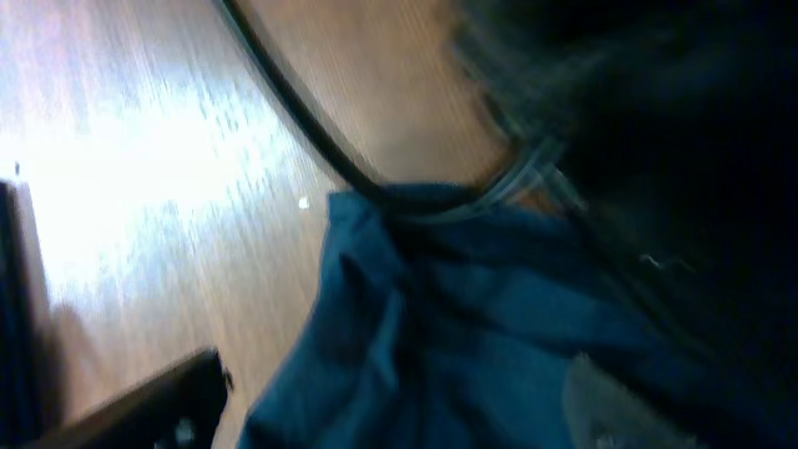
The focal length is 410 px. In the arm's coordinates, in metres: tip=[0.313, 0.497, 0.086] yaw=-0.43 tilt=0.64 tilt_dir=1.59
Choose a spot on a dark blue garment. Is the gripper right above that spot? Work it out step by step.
Dark blue garment: pixel (464, 306)
Where the gripper would land: (455, 330)
Gap right in the picture ≈ 0.003 m
Gap up in the picture ≈ 0.010 m
Picture right, in the arm's axes = (cos(yaw), sin(yaw)) = (cos(-0.43), sin(-0.43)) = (0.909, -0.417)
Picture up, in the arm's axes = (-sin(yaw), cos(yaw)) = (0.417, 0.909)
Move = gap right × picture right + gap up × picture up = 0.003 × (0.909, -0.417) + 0.010 × (0.417, 0.909) = (0.007, 0.008) m
New position = tip + move = (0.313, 0.497) + (0.007, 0.008) = (0.320, 0.505) m
Length of the move = √(0.007² + 0.008²) = 0.011 m
Lined up (within 0.02 m)? 0.011 < 0.02, so yes
